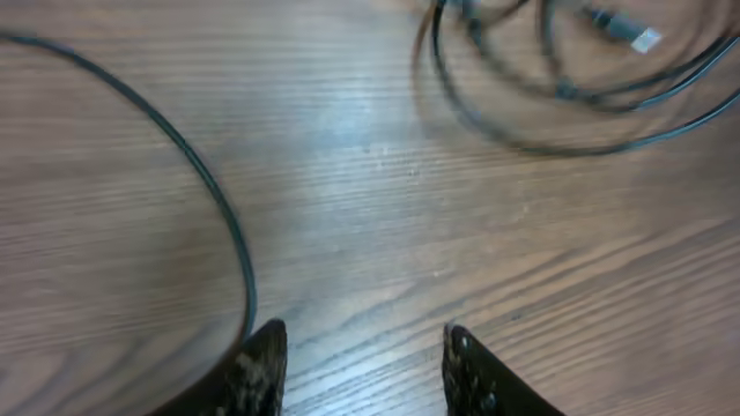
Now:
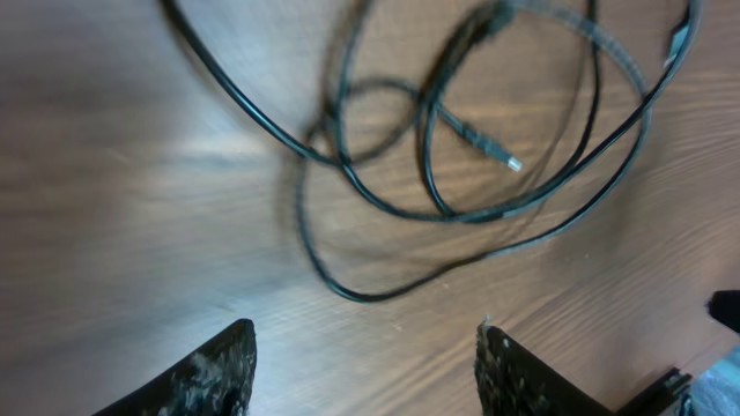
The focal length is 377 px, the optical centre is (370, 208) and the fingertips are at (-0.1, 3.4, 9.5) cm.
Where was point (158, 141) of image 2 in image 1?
out of view
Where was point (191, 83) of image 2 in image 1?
out of view
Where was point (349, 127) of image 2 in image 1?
out of view
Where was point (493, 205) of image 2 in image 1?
[626, 88]
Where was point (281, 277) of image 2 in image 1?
[415, 127]
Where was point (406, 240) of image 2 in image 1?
[524, 118]
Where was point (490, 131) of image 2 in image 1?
[616, 10]
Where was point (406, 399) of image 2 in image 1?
[535, 300]
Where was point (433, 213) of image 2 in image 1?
[557, 90]
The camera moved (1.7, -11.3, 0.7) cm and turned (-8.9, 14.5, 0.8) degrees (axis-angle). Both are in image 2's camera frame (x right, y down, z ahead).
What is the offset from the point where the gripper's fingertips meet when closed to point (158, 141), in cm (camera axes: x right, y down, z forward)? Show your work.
In image 1: out of view, so can't triangulate
Depth by eye ≈ 15.3 cm
Right of the camera = (x - centre x) × depth / focal length = (158 - 370) × 15.3 / 377 = -8.6 cm
Down from the camera = (y - centre y) × depth / focal length = (141 - 208) × 15.3 / 377 = -2.7 cm
From the fingertips = (right, down, depth) - fingertips = (-8.6, -2.7, 15.3) - (-0.1, 3.4, 9.5) = (-8.5, -6.1, 5.8) cm
Would the fingertips close on that exact spot? no
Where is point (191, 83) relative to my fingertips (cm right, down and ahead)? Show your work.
In image 1: out of view, so can't triangulate
Depth by eye ≈ 15.4 cm
Right of the camera = (x - centre x) × depth / focal length = (191 - 370) × 15.4 / 377 = -7.3 cm
Down from the camera = (y - centre y) × depth / focal length = (83 - 208) × 15.4 / 377 = -5.1 cm
From the fingertips = (right, down, depth) - fingertips = (-7.3, -5.1, 15.4) - (-0.1, 3.4, 9.5) = (-7.2, -8.5, 5.9) cm
Would the fingertips close on that exact spot? no
